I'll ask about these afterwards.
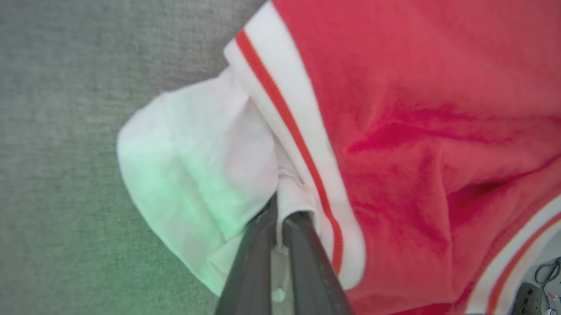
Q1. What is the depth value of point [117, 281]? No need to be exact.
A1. 3 in

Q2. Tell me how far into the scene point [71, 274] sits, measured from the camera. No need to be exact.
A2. 3 in

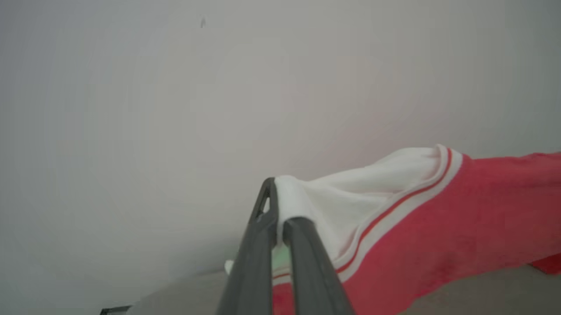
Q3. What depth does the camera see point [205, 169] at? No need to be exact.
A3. 15 in

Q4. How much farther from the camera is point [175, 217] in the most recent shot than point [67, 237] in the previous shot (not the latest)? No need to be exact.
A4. 13 in

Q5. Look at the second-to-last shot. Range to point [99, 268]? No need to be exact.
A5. 3 in

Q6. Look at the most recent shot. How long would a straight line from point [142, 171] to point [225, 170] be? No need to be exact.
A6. 6 in

